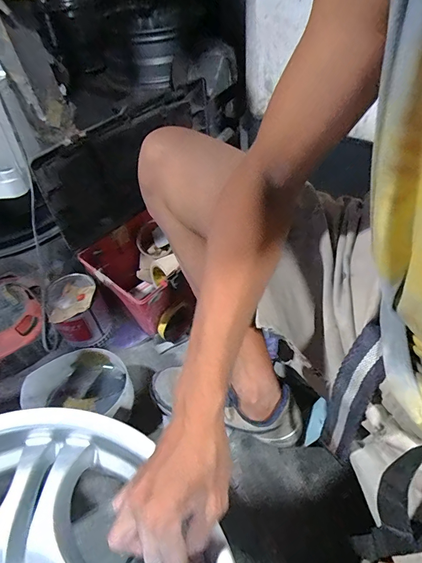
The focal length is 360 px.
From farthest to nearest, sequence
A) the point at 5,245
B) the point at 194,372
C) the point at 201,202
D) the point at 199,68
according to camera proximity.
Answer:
the point at 199,68, the point at 5,245, the point at 201,202, the point at 194,372

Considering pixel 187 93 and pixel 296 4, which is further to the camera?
pixel 187 93

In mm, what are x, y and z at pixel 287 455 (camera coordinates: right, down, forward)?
(123, 281, 578)

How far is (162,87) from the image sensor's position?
1.239 m

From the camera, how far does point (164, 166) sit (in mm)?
450

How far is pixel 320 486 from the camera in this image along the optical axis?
0.555 metres

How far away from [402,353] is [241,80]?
1043 millimetres

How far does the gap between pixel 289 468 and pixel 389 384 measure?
0.349 meters

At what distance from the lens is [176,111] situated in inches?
29.46

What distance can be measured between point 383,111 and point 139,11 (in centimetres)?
146.5

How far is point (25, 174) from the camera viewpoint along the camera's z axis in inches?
23.86

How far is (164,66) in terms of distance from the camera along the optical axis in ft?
3.881

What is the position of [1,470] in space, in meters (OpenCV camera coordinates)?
(-0.254, 0.229, 0.435)

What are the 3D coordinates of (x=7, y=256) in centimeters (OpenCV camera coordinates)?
(-52.8, -6.5, 93.3)

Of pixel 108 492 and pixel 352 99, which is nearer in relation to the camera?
pixel 352 99

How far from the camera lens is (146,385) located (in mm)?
674

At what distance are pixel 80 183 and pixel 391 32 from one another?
588 millimetres

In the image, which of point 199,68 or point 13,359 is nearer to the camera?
point 13,359

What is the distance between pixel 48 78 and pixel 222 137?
21.01 inches

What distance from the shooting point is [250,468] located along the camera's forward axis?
568 mm

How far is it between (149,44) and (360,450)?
1270 millimetres

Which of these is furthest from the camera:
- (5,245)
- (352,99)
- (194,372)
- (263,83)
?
(5,245)

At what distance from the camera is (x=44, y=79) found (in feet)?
1.864
